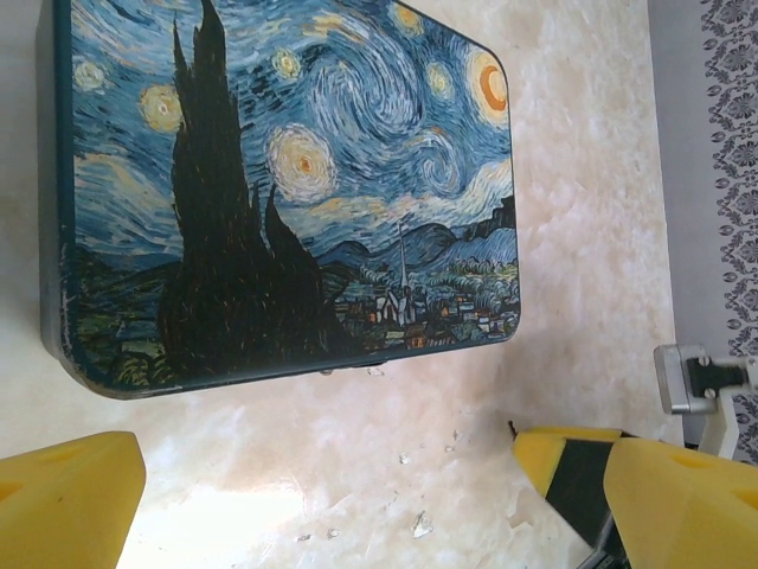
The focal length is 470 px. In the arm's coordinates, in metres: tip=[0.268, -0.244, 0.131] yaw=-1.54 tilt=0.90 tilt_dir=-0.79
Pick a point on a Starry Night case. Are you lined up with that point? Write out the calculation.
Starry Night case: at (277, 178)
Where the gripper would land if it went straight down: (168, 401)
Error right in the image: about 0.000 m
Error up in the image: about 0.069 m
Image right, in the arm's axes = (cos(yaw), sin(yaw)) = (cos(-1.54), sin(-1.54)) = (0.031, -1.000)
Image up, in the arm's axes = (-sin(yaw), cos(yaw)) = (1.000, 0.031)
Move = error right * image right + error up * image up = 0.000 * (0.031, -1.000) + 0.069 * (1.000, 0.031) = (0.069, 0.002) m
Goal = tip + move = (0.268, -0.244) + (0.069, 0.002) = (0.337, -0.242) m
Length of the move = sqrt(0.069^2 + 0.002^2) = 0.069 m
Lined up (within 0.02 m)? 0.069 >= 0.02, so no
